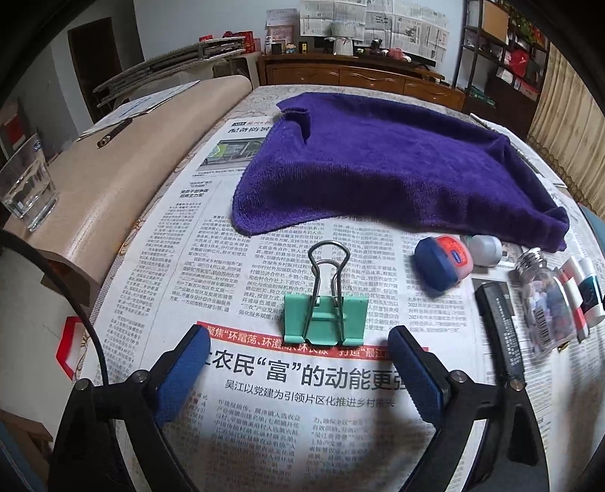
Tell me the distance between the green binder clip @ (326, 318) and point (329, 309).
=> 0.2 in
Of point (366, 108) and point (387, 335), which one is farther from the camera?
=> Point (366, 108)
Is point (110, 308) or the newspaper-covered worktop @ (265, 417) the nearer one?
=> The newspaper-covered worktop @ (265, 417)
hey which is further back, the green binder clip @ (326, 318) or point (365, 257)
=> Point (365, 257)
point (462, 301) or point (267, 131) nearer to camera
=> Point (462, 301)
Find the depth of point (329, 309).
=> 4.3 in
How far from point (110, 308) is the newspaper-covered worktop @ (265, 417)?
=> 5.3 in
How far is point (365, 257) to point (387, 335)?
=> 2.1 in
